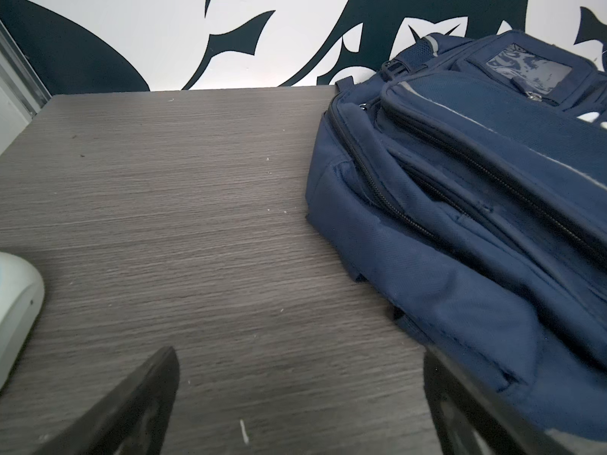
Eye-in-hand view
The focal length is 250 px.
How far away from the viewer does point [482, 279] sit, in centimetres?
It's about 13.9cm away.
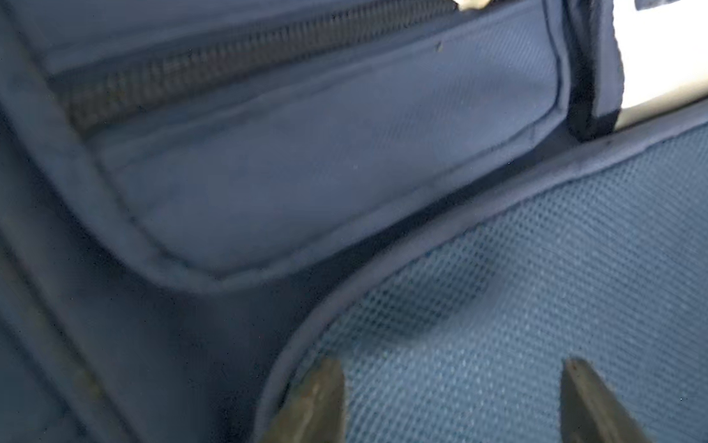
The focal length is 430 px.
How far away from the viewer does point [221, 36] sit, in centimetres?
It's about 8.7cm away.
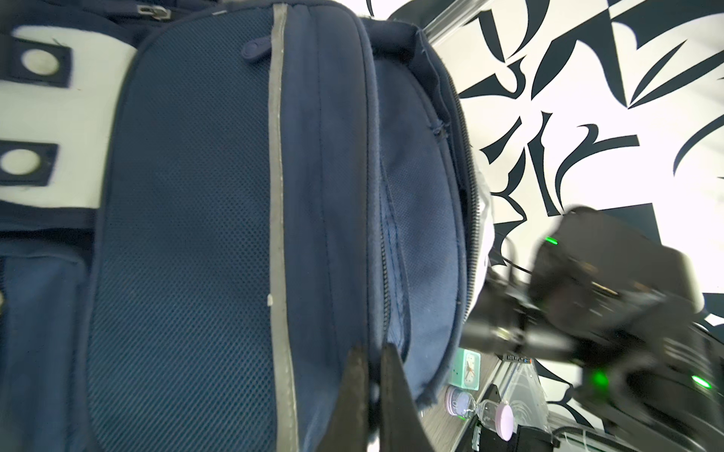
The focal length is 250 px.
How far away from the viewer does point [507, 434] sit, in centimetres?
It's about 42.1cm away.
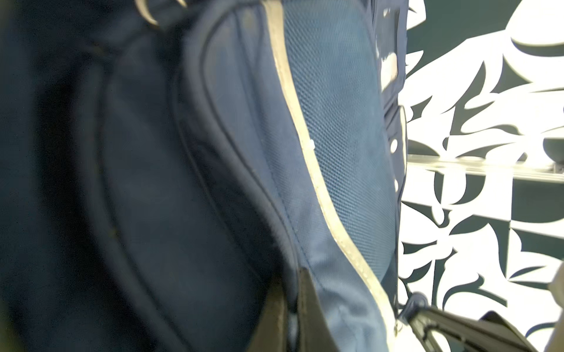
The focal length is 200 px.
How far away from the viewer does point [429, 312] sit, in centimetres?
It's about 15.8cm away.
